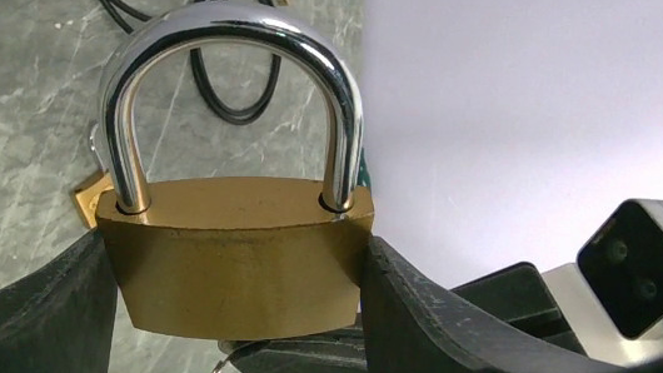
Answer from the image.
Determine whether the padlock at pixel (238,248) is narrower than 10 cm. Yes.
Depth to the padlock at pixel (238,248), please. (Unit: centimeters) 11.9 cm.
